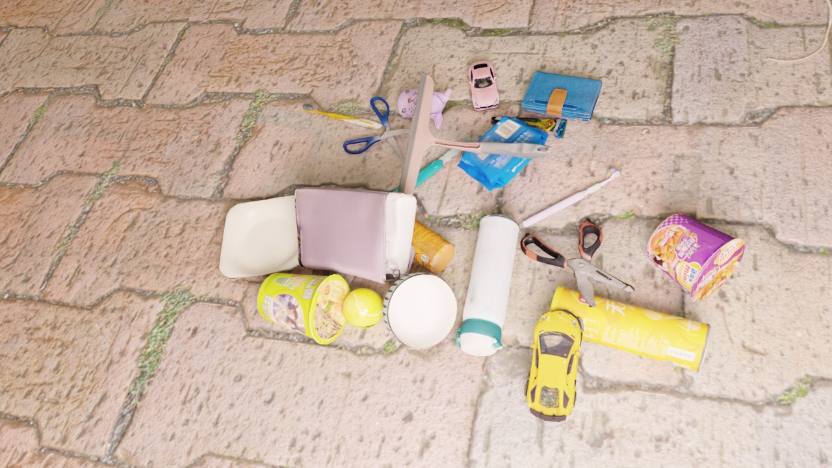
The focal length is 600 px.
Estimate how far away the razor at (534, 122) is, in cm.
112.1
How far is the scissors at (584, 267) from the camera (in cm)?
92.3
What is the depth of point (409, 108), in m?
1.164
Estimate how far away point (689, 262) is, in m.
0.835
